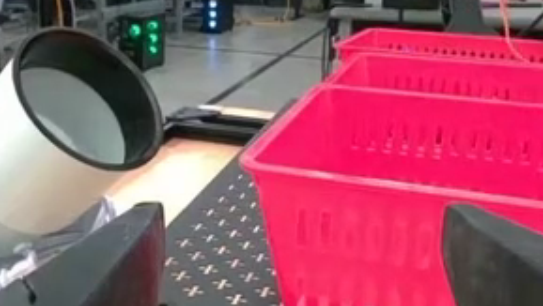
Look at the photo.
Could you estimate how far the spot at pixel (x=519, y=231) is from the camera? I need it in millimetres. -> 94 mm
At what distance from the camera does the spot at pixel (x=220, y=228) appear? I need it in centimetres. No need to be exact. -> 33 cm
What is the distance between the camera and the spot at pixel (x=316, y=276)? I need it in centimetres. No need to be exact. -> 24 cm
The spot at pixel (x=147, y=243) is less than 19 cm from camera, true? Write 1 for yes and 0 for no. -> 1
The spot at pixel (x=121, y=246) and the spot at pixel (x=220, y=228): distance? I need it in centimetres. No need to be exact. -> 25 cm
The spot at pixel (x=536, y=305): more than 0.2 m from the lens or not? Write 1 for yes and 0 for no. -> 0
